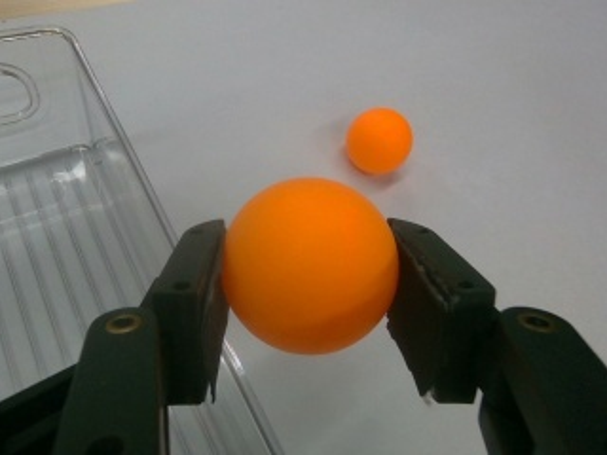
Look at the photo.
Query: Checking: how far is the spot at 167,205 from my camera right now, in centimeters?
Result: 22.0 centimeters
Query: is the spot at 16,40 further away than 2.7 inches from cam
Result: yep
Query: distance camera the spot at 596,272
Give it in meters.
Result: 0.281 meters
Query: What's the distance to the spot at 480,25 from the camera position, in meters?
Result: 0.398 meters
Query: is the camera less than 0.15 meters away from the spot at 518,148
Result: nope
